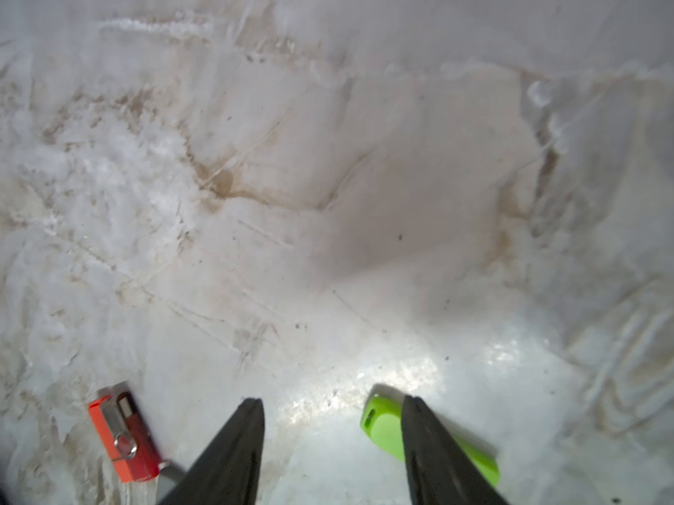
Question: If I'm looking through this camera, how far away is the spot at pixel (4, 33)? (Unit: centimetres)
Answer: Approximately 15.9 cm.

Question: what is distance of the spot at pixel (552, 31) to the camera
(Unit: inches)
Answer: Approximately 3.7 in.

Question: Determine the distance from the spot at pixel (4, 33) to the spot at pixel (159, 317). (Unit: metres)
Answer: Approximately 0.176 m.

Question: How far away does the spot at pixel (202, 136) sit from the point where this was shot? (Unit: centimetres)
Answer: Approximately 13.6 cm.

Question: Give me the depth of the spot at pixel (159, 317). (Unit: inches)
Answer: Approximately 6.5 in.

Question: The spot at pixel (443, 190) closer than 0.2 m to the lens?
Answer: Yep.

